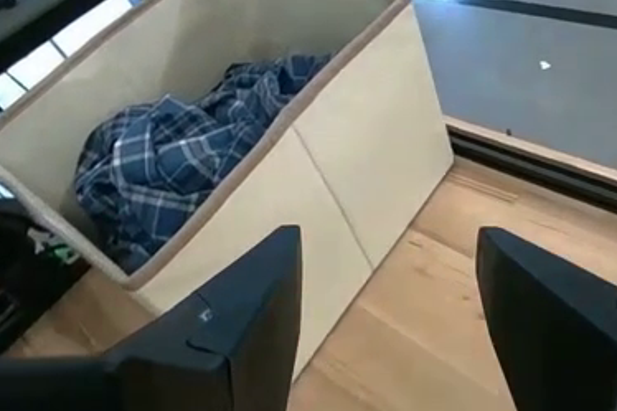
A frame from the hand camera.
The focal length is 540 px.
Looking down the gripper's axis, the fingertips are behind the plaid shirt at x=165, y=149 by 33.6 cm.
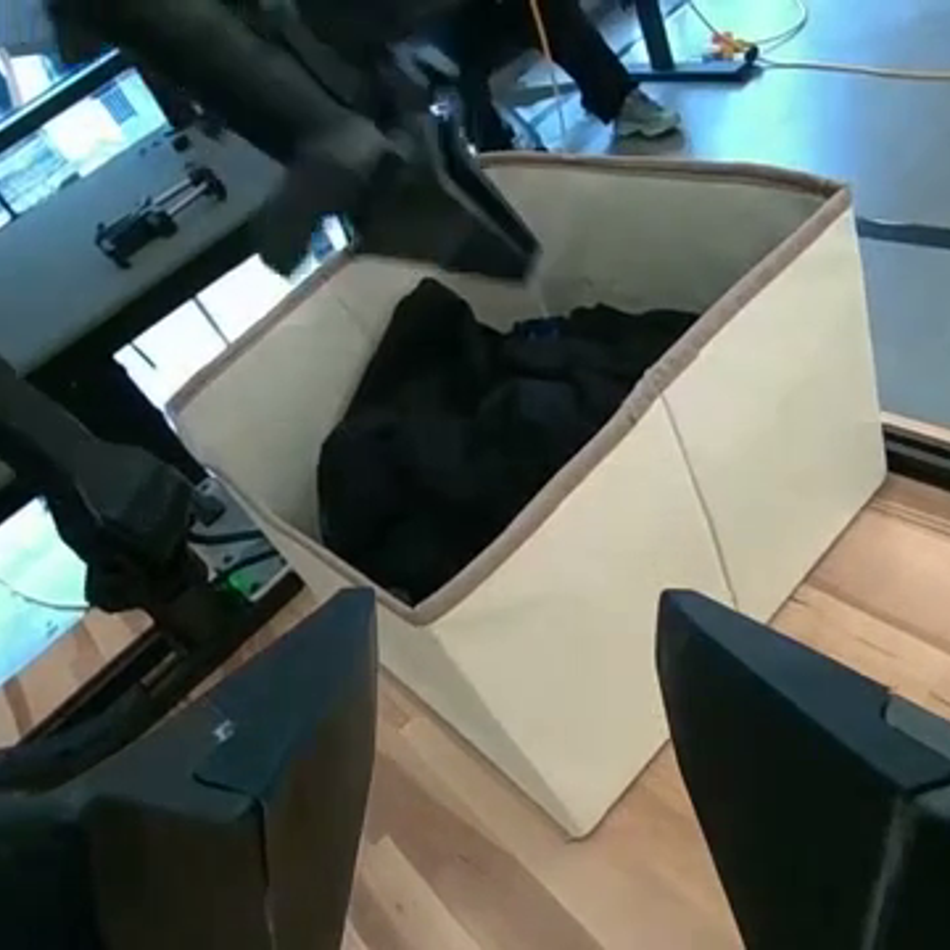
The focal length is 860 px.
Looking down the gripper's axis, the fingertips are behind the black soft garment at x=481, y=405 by 38.5 cm.
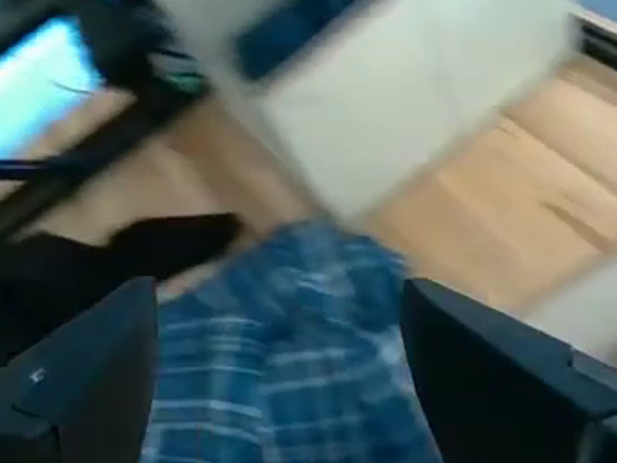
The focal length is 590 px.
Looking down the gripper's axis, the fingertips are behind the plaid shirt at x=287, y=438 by 22.3 cm.
